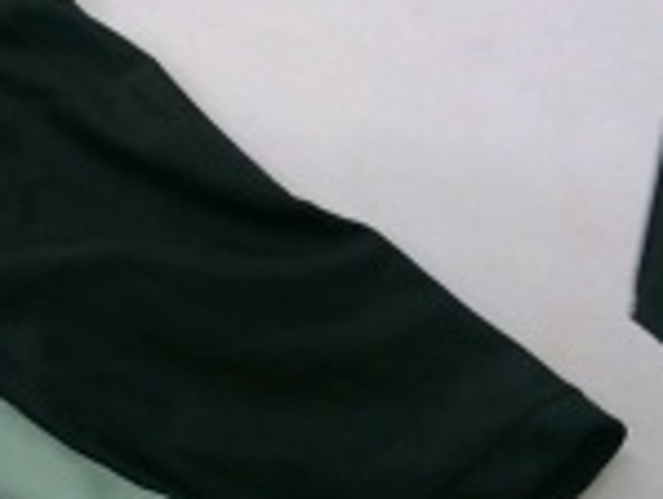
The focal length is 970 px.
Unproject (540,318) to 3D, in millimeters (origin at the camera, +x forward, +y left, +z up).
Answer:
(237, -47, -15)

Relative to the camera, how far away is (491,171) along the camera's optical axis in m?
0.265

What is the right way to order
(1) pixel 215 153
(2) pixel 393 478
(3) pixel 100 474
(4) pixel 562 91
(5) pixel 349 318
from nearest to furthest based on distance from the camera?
(3) pixel 100 474, (2) pixel 393 478, (5) pixel 349 318, (1) pixel 215 153, (4) pixel 562 91

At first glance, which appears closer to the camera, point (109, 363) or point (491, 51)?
point (109, 363)

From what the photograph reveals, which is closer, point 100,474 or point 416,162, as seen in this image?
point 100,474

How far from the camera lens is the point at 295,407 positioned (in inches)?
8.53

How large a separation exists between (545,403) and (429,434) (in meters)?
0.024

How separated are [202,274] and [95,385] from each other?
1.46 inches

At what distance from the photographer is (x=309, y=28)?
304 mm

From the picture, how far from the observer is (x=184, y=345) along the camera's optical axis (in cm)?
22.4

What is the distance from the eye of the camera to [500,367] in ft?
0.723

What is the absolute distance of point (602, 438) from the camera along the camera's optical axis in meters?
0.207

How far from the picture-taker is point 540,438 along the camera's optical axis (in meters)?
0.206

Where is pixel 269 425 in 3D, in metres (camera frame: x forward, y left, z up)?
(0.214, 0.014, -0.038)

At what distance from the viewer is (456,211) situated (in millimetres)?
258

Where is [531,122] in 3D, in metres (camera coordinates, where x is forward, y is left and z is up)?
(0.276, -0.054, 0.035)

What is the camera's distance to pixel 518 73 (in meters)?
0.288

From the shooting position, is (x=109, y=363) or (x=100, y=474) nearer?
(x=100, y=474)

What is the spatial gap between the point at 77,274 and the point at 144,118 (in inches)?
2.15

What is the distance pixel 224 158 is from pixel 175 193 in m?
0.016

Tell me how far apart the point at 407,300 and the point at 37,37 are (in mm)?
142

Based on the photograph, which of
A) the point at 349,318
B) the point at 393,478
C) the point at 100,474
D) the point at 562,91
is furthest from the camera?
the point at 562,91

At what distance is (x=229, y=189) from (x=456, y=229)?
58 mm
